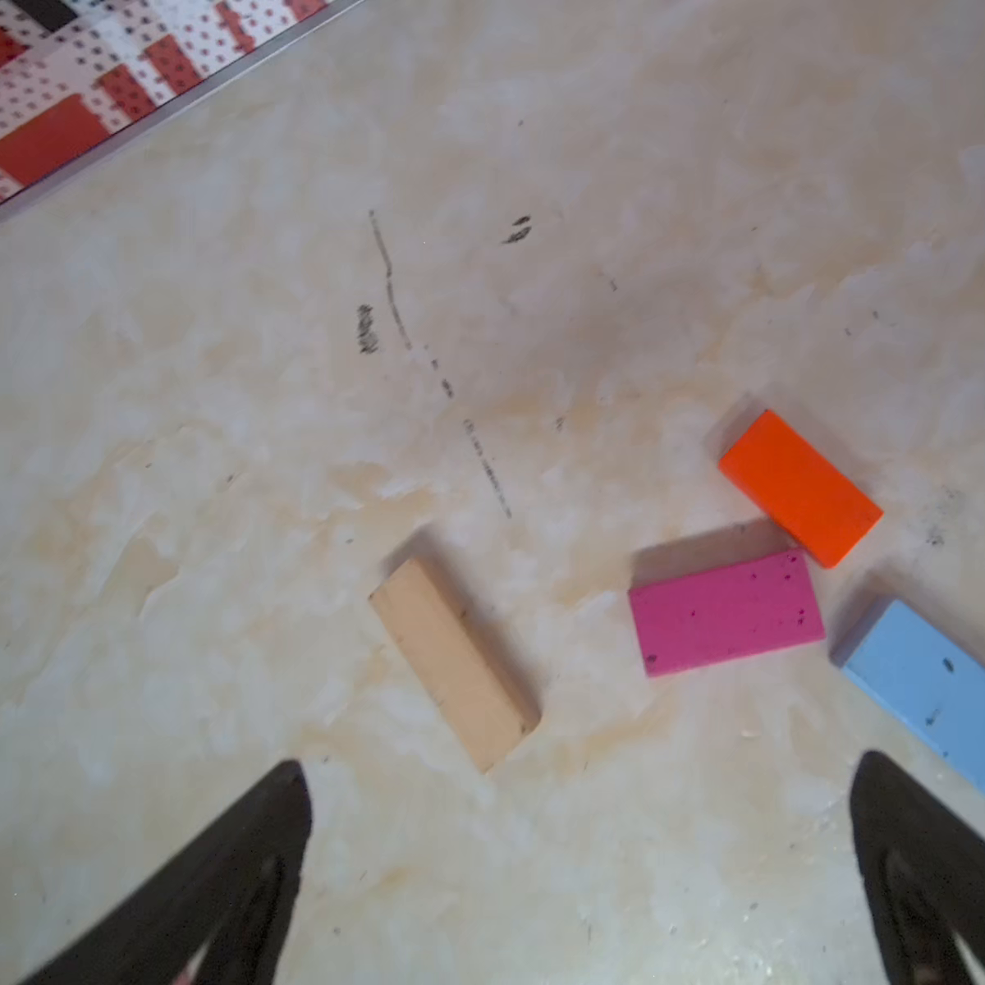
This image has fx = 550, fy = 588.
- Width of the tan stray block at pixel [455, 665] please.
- Around 0.026 metres, I'd say.
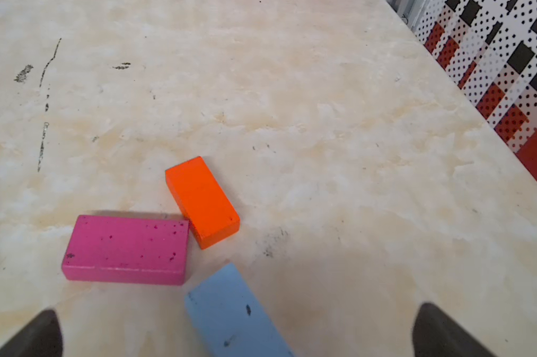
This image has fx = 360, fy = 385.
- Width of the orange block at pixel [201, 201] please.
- Around 0.027 metres, I'd say.
